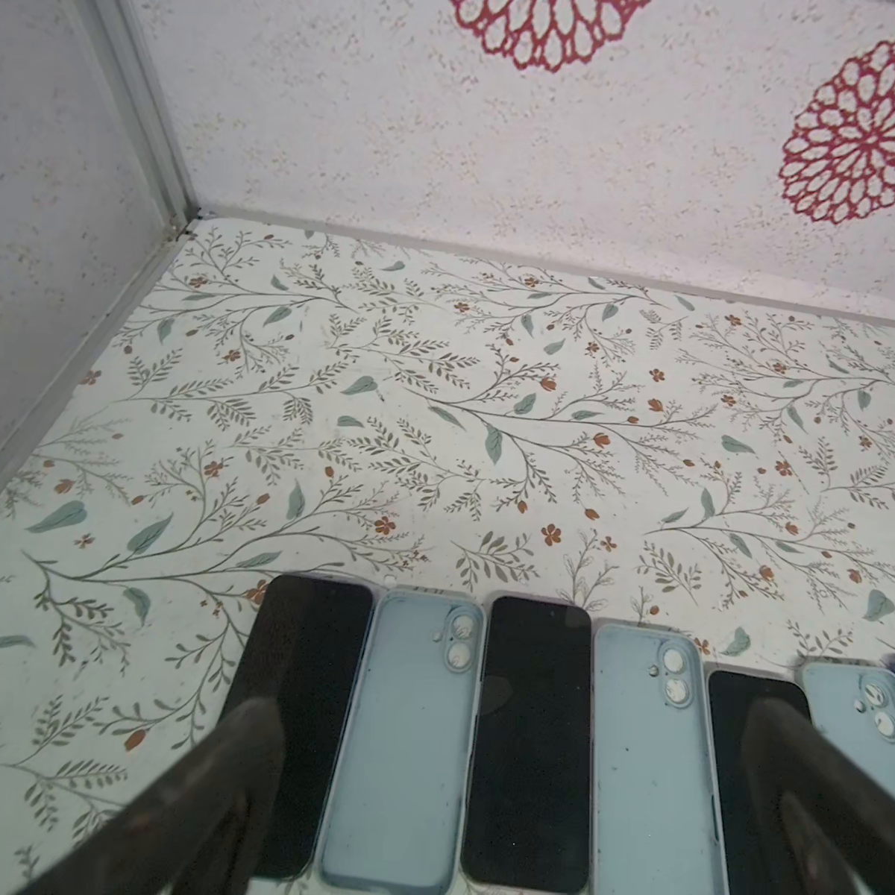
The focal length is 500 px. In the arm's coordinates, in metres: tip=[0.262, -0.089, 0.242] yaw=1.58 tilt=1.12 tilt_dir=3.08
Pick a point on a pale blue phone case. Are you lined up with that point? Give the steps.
Pale blue phone case: at (656, 834)
Going straight down, the gripper lands at: (445, 810)
Offset right in the picture ~ 0.122 m
Offset up in the picture ~ -0.011 m
Picture right, in the arm's axes = (cos(yaw), sin(yaw)) = (cos(1.58), sin(1.58)) = (-0.009, 1.000)
Picture up, in the arm's axes = (-sin(yaw), cos(yaw)) = (-1.000, -0.009)
Move = offset right * picture right + offset up * picture up = 0.122 * (-0.009, 1.000) + (-0.011) * (-1.000, -0.009) = (0.010, 0.122) m
New position = tip + move = (0.262, -0.089) + (0.010, 0.122) = (0.272, 0.033) m
Distance to move = sqrt(0.010**2 + 0.122**2) = 0.122 m
Lined up (within 0.02 m)? 0.122 >= 0.02, so no
